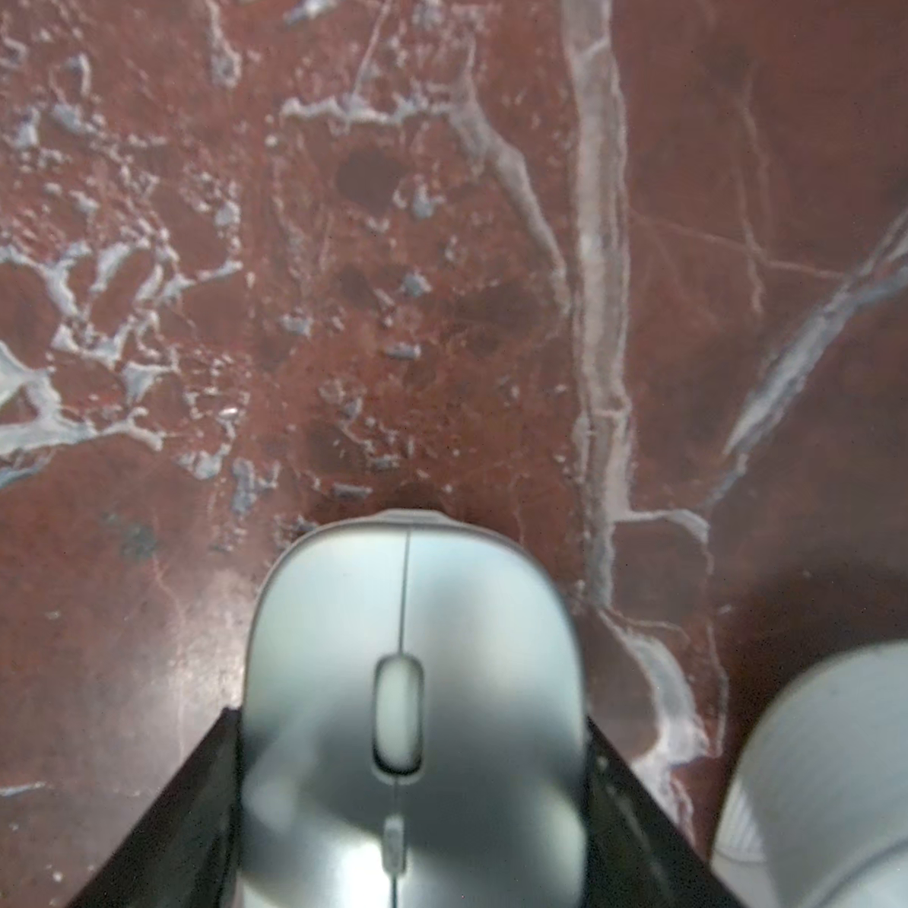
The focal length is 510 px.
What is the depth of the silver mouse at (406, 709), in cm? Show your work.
Actual size ≈ 5.3 cm
Opposite edges: (242, 709), (582, 709)
Size in pixels = 582 - 242 = 340 px
Depth = focal length · actual size / size in pixels = 510 · 5.3 / 340 = 8.0 cm
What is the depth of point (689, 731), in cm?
10.0
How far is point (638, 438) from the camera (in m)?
0.089
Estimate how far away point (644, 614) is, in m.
0.096
